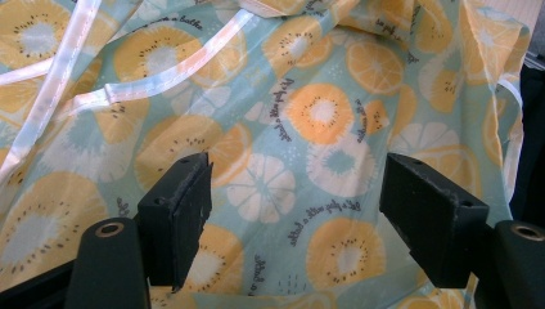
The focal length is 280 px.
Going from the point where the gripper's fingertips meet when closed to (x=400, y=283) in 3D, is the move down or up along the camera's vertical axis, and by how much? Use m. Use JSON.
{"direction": "down", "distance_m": 0.050}

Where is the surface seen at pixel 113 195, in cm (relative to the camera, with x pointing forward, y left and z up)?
(10.7, 6.1, -1.6)

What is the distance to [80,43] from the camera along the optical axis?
0.349 feet

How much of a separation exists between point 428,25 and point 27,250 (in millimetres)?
229

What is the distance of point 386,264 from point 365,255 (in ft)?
0.047

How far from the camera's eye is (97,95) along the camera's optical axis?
0.110 meters

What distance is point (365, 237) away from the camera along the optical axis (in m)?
0.156

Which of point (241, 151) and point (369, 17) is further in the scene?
point (369, 17)

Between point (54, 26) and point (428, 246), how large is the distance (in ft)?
0.719

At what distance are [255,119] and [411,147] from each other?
3.76 inches

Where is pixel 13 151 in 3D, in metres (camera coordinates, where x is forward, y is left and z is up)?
(0.096, 0.090, 0.001)

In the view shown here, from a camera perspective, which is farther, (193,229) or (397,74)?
(397,74)

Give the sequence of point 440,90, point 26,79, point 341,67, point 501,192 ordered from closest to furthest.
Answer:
point 501,192 → point 26,79 → point 440,90 → point 341,67

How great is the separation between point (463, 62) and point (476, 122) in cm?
3.5

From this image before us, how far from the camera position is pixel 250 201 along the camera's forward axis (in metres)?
0.163

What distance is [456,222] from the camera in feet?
0.222

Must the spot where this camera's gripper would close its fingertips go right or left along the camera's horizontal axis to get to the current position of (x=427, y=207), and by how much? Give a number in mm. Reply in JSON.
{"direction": "right", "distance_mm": 33}

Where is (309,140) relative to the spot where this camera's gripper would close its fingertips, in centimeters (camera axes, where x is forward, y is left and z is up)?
(7.0, -1.4, 1.5)

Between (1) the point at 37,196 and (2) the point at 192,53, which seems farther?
(2) the point at 192,53

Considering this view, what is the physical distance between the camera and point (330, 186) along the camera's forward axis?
0.173 m

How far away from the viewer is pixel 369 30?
218 mm

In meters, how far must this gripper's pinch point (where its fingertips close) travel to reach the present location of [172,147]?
0.061

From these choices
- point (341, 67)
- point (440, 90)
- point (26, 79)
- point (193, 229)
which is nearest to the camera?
point (193, 229)

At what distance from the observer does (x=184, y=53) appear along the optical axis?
14.7 cm

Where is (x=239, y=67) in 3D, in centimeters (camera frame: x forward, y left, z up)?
(15.7, 1.8, 4.9)

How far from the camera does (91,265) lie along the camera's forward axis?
54 millimetres

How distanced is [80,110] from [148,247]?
0.232 feet
